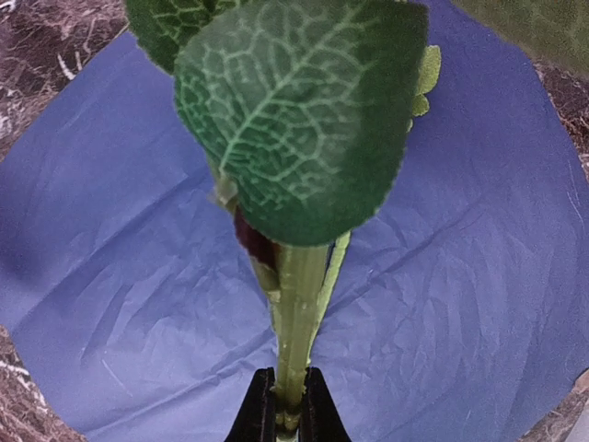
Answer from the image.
Query: How far from the camera would you say the surface at <190, 319> is?
A: 17 in B: 8 in
Result: B
Query: The surface at <85, 426> is how far from the camera?
A: 15 in B: 9 in
Result: B
Query: Estimate the distance that separates the surface at <85, 426> and the surface at <511, 375>.
A: 16 in B: 9 in
Result: A
Query: What is the distance between the camera and the surface at <534, 250>?
A: 13 in B: 8 in
Result: B
Query: How far is the surface at <470, 78> from me, looking through this camera?
A: 8 in B: 2 in C: 5 in D: 3 in
Result: A
Query: Tell me the distance from the viewpoint to the surface at <511, 375>.
A: 8 in B: 4 in
Result: A
